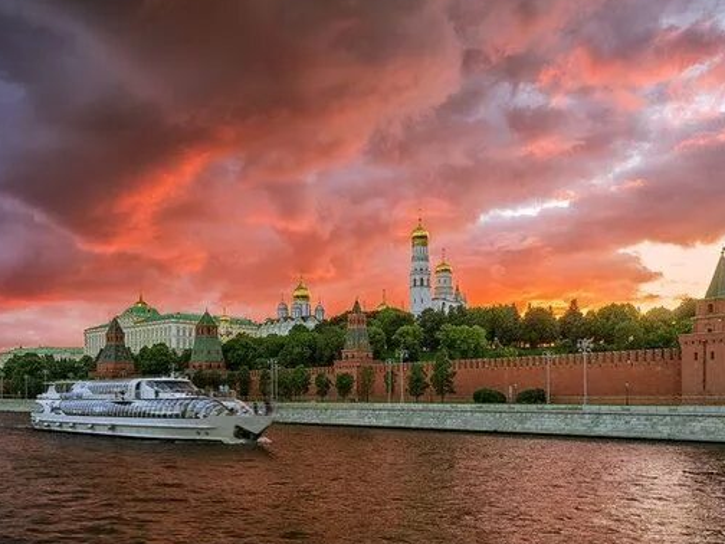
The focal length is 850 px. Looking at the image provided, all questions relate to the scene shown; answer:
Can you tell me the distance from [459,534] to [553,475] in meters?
11.8

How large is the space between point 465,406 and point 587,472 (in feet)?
79.5

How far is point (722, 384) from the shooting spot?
171ft

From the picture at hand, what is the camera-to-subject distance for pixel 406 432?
57.1 m

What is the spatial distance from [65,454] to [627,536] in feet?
102

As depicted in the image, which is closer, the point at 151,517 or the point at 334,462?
the point at 151,517

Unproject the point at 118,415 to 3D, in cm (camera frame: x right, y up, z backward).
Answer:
(-1576, -926, -5444)

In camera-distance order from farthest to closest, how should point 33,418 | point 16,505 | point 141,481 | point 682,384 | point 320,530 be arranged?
point 33,418
point 682,384
point 141,481
point 16,505
point 320,530

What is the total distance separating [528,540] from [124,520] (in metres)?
10.4

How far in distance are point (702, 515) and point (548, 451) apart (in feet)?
58.9

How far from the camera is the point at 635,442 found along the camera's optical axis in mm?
45961

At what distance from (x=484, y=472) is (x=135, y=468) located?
14466 millimetres

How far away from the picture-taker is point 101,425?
56.0 m

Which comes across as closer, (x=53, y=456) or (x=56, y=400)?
(x=53, y=456)

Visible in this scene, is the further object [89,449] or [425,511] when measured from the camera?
[89,449]

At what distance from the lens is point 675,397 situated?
178 feet

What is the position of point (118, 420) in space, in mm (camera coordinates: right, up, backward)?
(-15654, -9571, -54073)

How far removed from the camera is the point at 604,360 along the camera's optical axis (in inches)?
2311

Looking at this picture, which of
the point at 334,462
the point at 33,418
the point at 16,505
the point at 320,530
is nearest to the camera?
the point at 320,530

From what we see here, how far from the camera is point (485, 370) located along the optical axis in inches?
2651

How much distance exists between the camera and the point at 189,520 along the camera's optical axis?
22457 millimetres

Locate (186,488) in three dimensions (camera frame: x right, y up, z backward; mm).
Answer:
(-5978, -7344, -28709)

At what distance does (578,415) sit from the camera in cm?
4946
